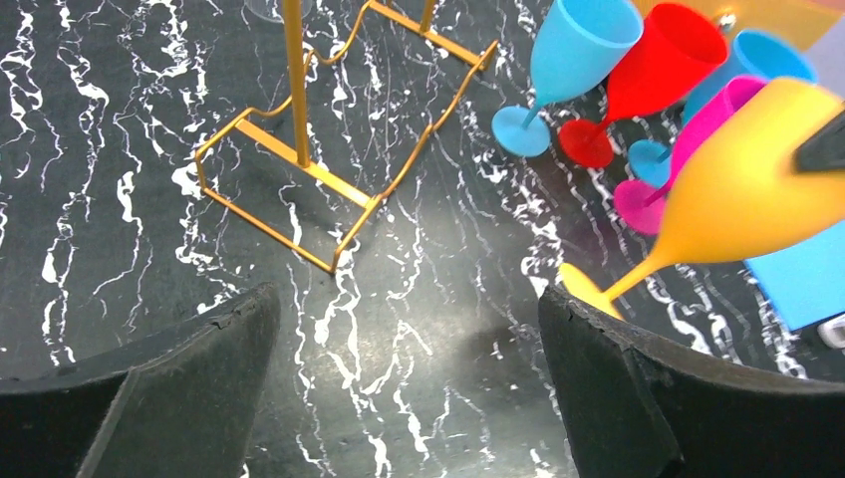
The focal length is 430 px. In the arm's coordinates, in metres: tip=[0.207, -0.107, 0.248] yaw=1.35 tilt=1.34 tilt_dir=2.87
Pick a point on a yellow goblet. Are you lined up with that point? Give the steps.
Yellow goblet: at (749, 206)
Where the gripper would land, going straight down: (350, 389)
Gap right in the picture ≈ 0.194 m
Gap up in the picture ≈ 0.071 m
Picture right, in the arm's axes = (cos(yaw), sin(yaw)) = (cos(1.35), sin(1.35)) = (0.219, 0.976)
Picture up, in the arm's axes = (-sin(yaw), cos(yaw)) = (-0.976, 0.219)
Move = gap right · picture right + gap up · picture up = 0.194 · (0.219, 0.976) + 0.071 · (-0.976, 0.219) = (-0.027, 0.205) m
New position = tip + move = (0.207, -0.107) + (-0.027, 0.205) = (0.180, 0.098) m
Length of the move = √((-0.027)² + 0.205²) = 0.207 m
Lined up (within 0.02 m)? 0.207 ≥ 0.02, so no
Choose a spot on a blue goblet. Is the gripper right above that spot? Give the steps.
Blue goblet: at (582, 45)
Where the gripper would land, going straight down: (350, 389)
Gap right in the picture ≈ 0.166 m
Gap up in the picture ≈ 0.265 m
Picture right, in the arm's axes = (cos(yaw), sin(yaw)) = (cos(1.35), sin(1.35)) = (0.219, 0.976)
Picture up, in the arm's axes = (-sin(yaw), cos(yaw)) = (-0.976, 0.219)
Move = gap right · picture right + gap up · picture up = 0.166 · (0.219, 0.976) + 0.265 · (-0.976, 0.219) = (-0.222, 0.220) m
New position = tip + move = (0.207, -0.107) + (-0.222, 0.220) = (-0.015, 0.113) m
Length of the move = √((-0.222)² + 0.220²) = 0.313 m
Lined up (within 0.02 m)? 0.313 ≥ 0.02, so no
